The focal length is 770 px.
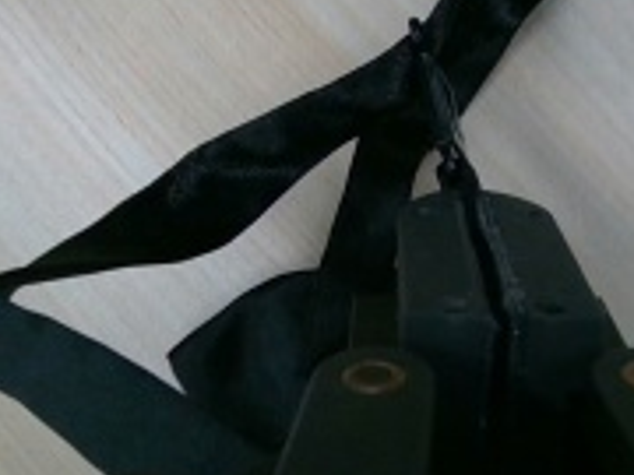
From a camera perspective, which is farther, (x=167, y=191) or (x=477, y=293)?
(x=167, y=191)

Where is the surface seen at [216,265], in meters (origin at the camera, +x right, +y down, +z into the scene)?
(-0.020, 0.006, 0.162)

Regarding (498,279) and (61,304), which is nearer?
(498,279)

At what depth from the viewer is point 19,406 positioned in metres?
0.17

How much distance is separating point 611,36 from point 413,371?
0.10 meters

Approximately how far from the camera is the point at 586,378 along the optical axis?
74 mm

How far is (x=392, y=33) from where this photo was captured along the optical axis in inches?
6.12

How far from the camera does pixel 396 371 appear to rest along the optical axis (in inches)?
2.96

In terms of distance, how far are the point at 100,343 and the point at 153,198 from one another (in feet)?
0.11

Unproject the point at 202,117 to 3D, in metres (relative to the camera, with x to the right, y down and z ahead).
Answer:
(-0.023, -0.025, 0.163)

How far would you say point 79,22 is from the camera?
0.553ft

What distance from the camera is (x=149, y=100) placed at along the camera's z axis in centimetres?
16.5

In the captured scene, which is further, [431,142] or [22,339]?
[22,339]

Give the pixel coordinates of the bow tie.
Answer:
(237, 223)

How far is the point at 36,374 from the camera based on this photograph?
17.0 centimetres

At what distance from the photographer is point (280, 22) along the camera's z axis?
0.525 ft

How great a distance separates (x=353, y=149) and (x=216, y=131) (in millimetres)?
30
